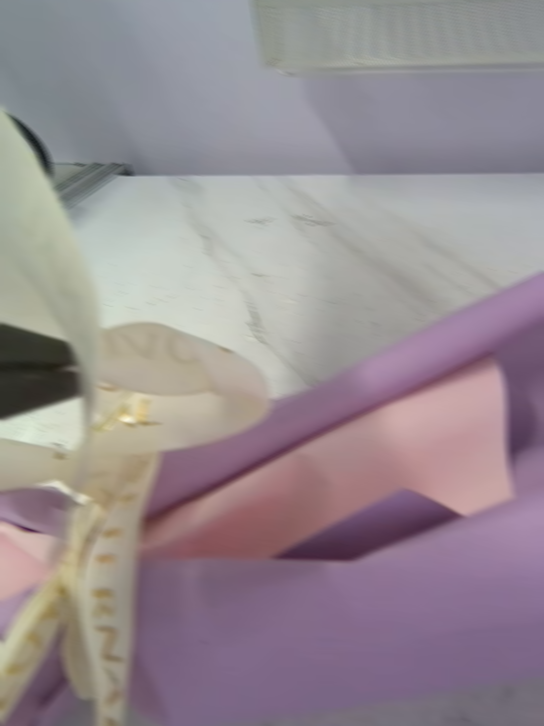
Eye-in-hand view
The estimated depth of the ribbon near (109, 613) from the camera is 110 millimeters.
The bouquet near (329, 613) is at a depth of 84 millimeters.
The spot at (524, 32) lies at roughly 393 millimeters from the camera.
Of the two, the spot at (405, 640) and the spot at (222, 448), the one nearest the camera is the spot at (405, 640).
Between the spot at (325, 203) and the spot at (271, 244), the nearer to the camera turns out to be the spot at (271, 244).
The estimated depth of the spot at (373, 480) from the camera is 130 millimeters.
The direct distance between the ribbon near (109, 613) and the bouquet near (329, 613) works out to 59 millimeters.
